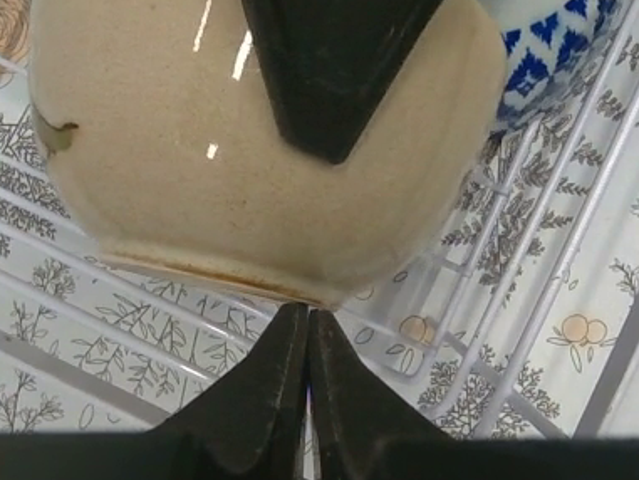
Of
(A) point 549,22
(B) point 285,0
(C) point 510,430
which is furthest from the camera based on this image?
(C) point 510,430

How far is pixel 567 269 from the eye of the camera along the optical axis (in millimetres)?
243

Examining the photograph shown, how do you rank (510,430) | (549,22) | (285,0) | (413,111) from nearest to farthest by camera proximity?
(285,0) < (413,111) < (549,22) < (510,430)

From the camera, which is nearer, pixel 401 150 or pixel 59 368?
pixel 401 150

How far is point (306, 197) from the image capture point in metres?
0.12

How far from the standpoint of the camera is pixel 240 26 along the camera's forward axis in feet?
0.37

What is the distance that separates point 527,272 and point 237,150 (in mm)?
158

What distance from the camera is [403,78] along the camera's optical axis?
120 mm

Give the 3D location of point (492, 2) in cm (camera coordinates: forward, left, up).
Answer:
(16.9, -4.5, 6.1)

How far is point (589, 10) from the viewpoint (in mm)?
180

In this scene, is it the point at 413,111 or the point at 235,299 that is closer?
the point at 413,111

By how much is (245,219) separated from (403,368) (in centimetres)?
14.2

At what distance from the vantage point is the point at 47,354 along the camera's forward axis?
0.831 ft

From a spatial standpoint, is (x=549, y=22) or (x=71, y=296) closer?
(x=549, y=22)

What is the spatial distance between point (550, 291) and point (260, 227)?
15.5cm

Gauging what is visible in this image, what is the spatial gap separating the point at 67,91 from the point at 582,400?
0.683 feet

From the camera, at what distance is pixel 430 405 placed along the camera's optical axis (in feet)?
0.81

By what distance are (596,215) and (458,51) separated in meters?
0.14

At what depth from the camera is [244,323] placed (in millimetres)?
249

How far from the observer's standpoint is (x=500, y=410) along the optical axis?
0.804ft

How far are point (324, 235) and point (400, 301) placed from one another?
12.6 cm

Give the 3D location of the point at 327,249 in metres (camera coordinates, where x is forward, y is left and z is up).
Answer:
(0.128, -0.002, -0.002)

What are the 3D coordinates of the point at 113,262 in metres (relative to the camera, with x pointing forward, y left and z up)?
(0.140, 0.044, -0.005)
